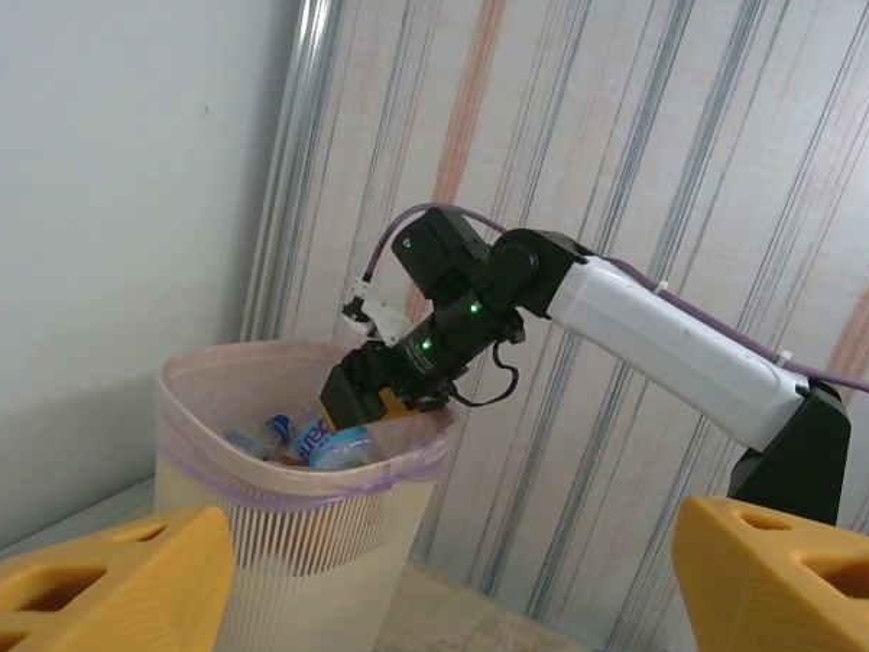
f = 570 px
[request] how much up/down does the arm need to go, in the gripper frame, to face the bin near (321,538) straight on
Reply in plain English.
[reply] The gripper-frame vertical offset from the gripper line to the bin comes out to 279 mm down.
